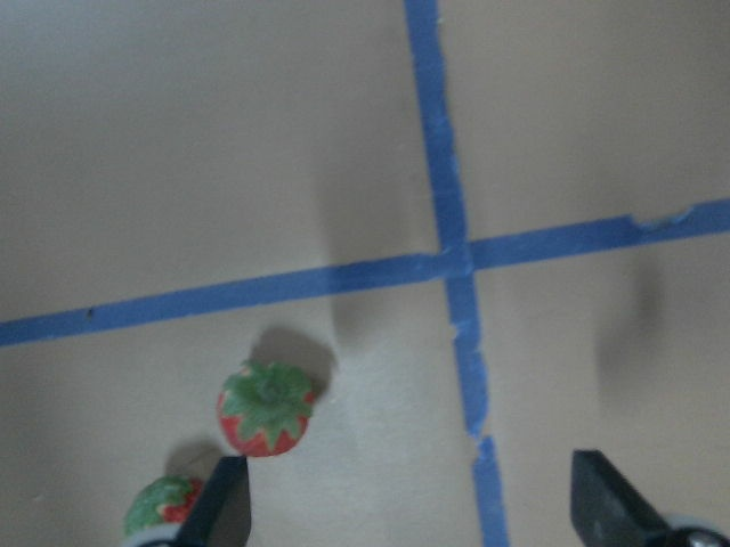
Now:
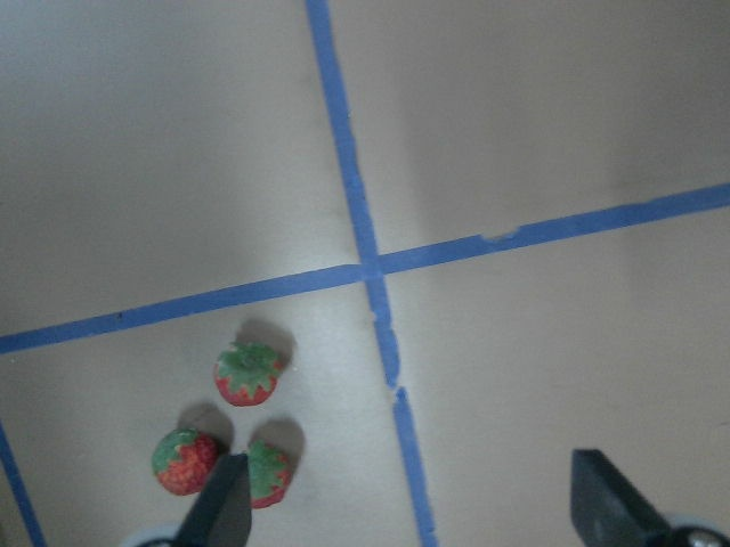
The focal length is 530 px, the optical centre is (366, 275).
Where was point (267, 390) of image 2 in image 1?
[294, 436]
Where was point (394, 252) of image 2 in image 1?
[492, 237]
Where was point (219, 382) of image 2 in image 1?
[225, 421]
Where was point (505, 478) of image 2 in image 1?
out of view
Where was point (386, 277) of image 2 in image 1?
[477, 274]
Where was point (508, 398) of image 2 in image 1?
[648, 460]
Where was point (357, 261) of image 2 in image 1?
[435, 248]
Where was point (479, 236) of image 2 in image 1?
[627, 218]
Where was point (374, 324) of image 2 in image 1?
[454, 343]
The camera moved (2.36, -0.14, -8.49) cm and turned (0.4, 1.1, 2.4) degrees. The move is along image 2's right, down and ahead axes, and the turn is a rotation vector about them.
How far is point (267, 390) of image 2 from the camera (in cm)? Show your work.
Match in image 1: (294, 436)
Lens distortion: small
Without the rotation = (294, 436) rotated by (-0.4, -1.1, -2.4) degrees = (290, 444)
Disparity in y = 444 - 390 = 54 px
Pixels from centre = 444 - 275 = 169 px
Depth = (focal length * move down - pixels from centre * move ahead) / disparity = (530 * (-0.14) - 169 * (-8.49)) / 54 = (-74.2 - (-1434.81)) / 54 = 1360.61 / 54 = 25.2 cm
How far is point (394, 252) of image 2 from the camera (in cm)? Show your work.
Match in image 1: (492, 237)
Lens distortion: small
Without the rotation = (492, 237) rotated by (-0.4, -1.1, -2.4) degrees = (480, 236)
Disparity in x = 480 - 394 = 86 px
Pixels from centre = 480 - 366 = 114 px
Depth = (focal length * move right - pixels from centre * move ahead) / disparity = (530 * 2.36 - 114 * (-8.49)) / 86 = (1250.8 - (-967.86)) / 86 = 2218.66 / 86 = 25.8 cm
